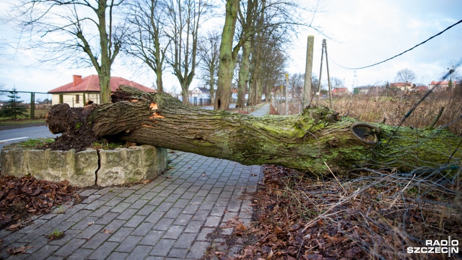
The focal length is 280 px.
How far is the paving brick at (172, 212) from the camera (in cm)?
361.2
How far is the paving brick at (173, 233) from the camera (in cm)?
311.7
